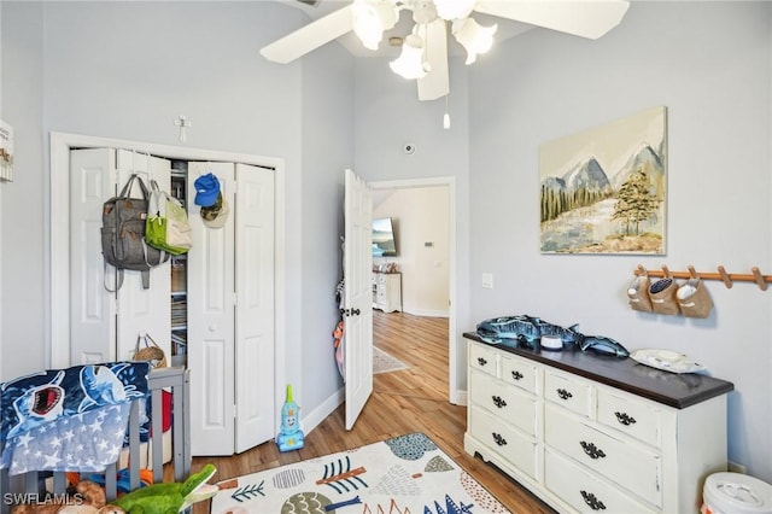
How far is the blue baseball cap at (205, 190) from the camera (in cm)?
211.5
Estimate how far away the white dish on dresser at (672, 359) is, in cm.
169.4
